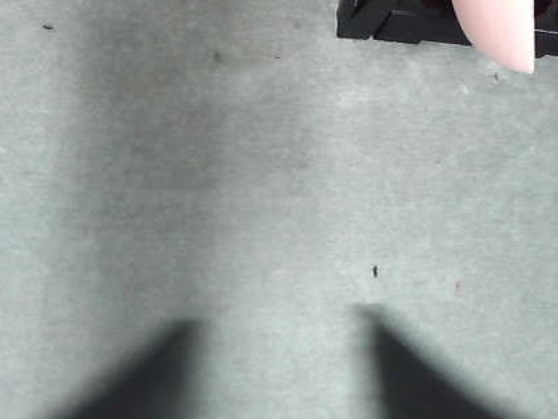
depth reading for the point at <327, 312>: 0.275 m
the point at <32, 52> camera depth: 0.256 m
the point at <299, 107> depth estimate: 0.283 m
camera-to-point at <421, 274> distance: 0.288 m
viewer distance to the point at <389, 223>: 0.287 m
